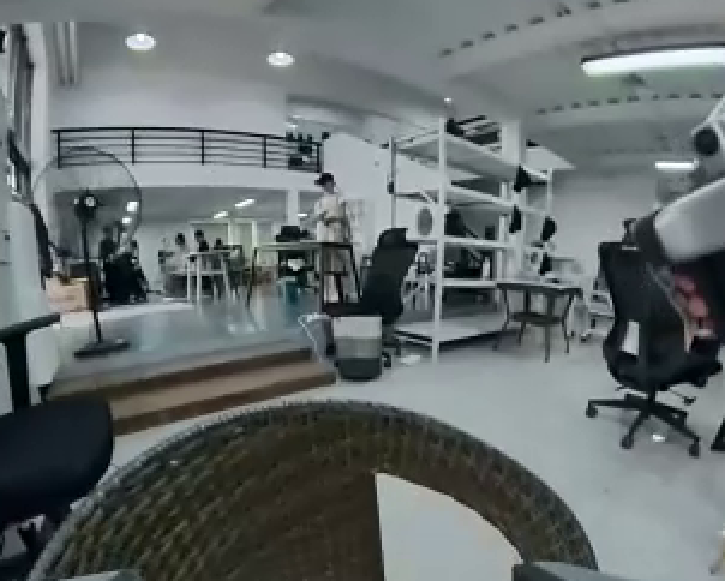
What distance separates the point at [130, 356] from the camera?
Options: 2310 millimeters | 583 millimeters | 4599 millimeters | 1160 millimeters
2310 millimeters

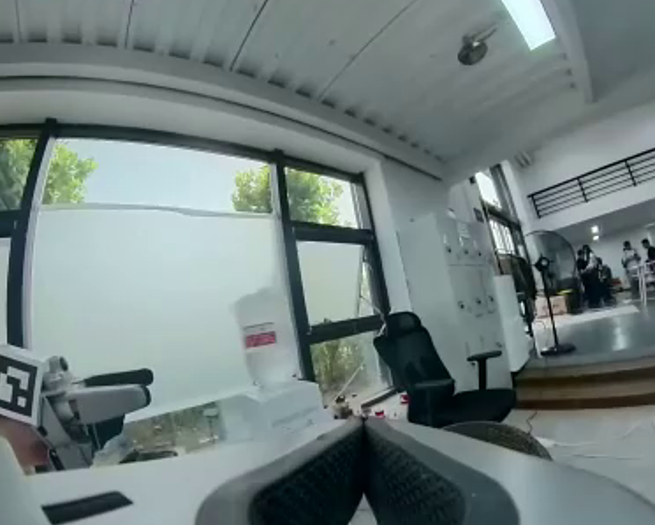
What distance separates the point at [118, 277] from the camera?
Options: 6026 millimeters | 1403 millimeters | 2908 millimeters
1403 millimeters

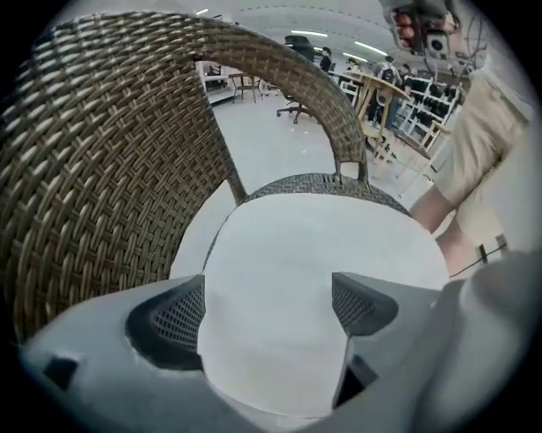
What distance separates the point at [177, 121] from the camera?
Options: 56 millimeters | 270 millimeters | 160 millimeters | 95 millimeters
95 millimeters

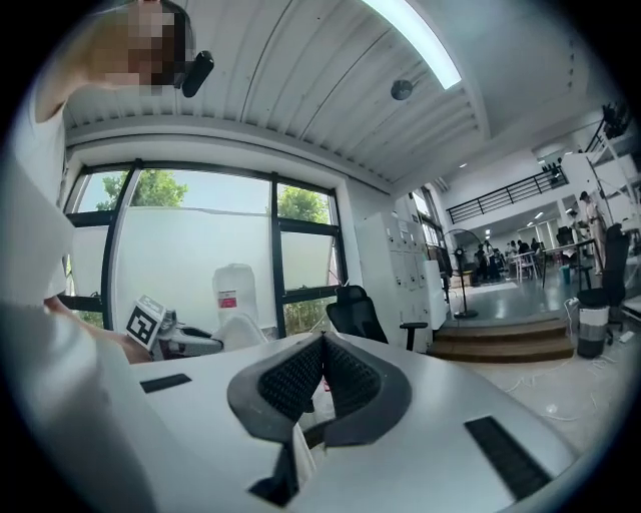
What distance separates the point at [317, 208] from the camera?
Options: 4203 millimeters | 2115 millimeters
2115 millimeters

